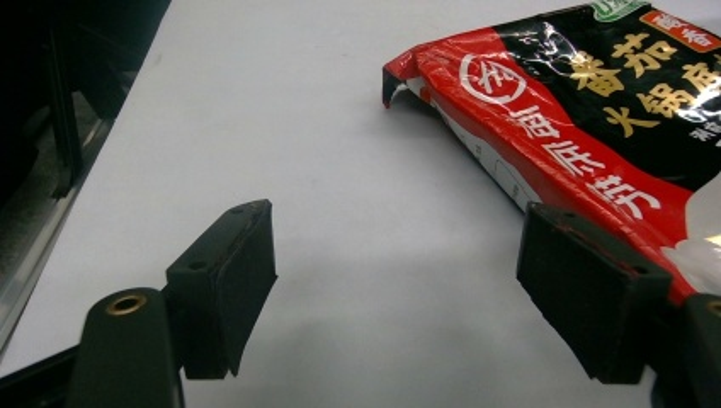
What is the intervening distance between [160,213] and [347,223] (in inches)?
2.97

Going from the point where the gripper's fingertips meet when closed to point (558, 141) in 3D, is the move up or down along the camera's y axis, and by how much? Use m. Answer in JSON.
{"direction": "up", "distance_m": 0.030}

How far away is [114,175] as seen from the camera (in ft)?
0.527

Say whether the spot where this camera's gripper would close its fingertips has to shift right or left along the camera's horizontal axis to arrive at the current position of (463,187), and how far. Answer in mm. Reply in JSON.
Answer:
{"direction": "right", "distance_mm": 33}

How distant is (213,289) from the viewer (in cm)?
6.6

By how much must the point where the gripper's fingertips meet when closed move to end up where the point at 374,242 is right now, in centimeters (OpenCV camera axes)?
(-0.4, 0.7, 2.4)

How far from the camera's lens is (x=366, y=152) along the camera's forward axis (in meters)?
0.167

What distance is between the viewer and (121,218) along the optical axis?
0.480 ft

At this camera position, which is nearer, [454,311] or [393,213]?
[454,311]

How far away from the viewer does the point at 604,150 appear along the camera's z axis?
0.430 ft

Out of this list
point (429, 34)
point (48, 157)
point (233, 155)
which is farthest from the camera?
point (48, 157)

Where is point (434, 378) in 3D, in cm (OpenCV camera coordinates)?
(2.2, 5.1, 10.8)

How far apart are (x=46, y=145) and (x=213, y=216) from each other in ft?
3.976

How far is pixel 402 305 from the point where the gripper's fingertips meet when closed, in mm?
28

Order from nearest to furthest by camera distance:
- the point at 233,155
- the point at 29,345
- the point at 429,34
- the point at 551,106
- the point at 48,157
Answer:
the point at 29,345 < the point at 551,106 < the point at 233,155 < the point at 429,34 < the point at 48,157

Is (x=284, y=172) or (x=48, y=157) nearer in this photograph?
(x=284, y=172)

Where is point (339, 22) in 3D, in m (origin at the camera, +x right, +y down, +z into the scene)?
(-0.014, -0.119, 0.242)

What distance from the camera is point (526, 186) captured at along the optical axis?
12.9cm

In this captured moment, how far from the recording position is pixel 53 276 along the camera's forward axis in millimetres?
131

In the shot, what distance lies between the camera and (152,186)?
0.514 ft

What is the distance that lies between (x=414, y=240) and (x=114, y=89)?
1.274 m

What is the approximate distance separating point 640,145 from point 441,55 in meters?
0.081

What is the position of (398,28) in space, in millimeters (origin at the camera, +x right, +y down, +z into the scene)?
(24, -113, 236)

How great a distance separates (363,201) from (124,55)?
125.5 cm

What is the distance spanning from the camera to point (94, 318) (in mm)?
61

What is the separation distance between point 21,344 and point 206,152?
94 mm

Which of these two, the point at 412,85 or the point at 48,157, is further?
the point at 48,157
